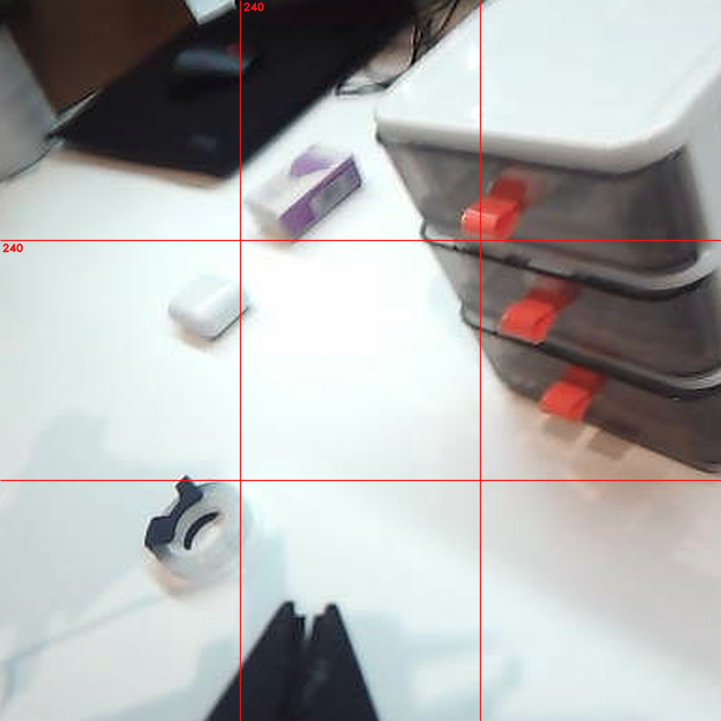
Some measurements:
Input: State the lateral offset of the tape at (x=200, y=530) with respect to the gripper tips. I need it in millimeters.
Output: 92 to the left
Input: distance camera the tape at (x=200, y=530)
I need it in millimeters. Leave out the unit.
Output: 426
